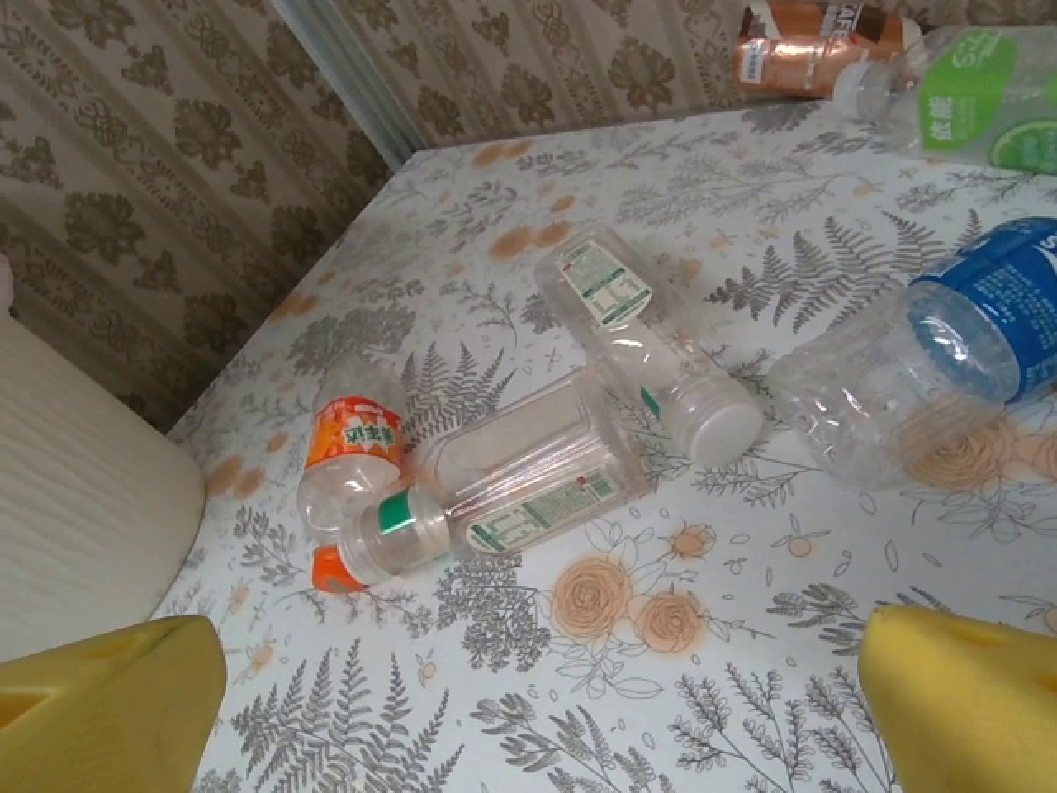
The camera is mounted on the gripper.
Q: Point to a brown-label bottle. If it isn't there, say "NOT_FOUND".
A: <808, 42>
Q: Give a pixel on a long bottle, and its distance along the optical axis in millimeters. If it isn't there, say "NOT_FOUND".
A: <529, 488>, 301 mm
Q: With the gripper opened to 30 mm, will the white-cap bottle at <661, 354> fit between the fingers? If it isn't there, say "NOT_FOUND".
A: No
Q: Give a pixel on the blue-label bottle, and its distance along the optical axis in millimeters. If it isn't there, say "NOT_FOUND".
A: <933, 347>, 238 mm
